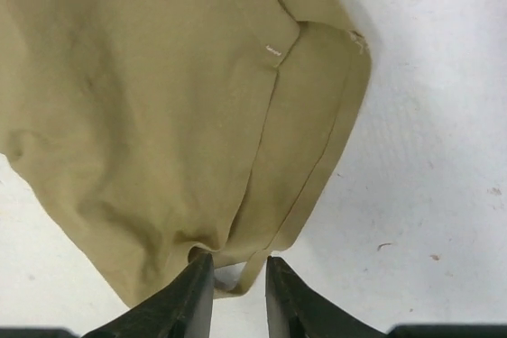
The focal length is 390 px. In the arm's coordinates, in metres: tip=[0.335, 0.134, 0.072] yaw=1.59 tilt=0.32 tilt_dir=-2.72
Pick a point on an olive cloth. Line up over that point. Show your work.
Olive cloth: pixel (165, 110)
Going straight down, the gripper lands at: (253, 194)
Gap right in the image ≈ -0.039 m
Gap up in the image ≈ 0.042 m
Image right, in the arm's axes = (cos(yaw), sin(yaw)) = (cos(1.59), sin(1.59)) = (-0.019, 1.000)
Image up, in the arm's axes = (-sin(yaw), cos(yaw)) = (-1.000, -0.019)
Move = gap right * image right + gap up * image up = -0.039 * (-0.019, 1.000) + 0.042 * (-1.000, -0.019) = (-0.041, -0.040) m
New position = tip + move = (0.335, 0.134) + (-0.041, -0.040) = (0.294, 0.094) m
Distance to move = sqrt((-0.041)^2 + (-0.040)^2) = 0.057 m
Lined up to begin with (within 0.02 m)? 0.057 >= 0.02, so no
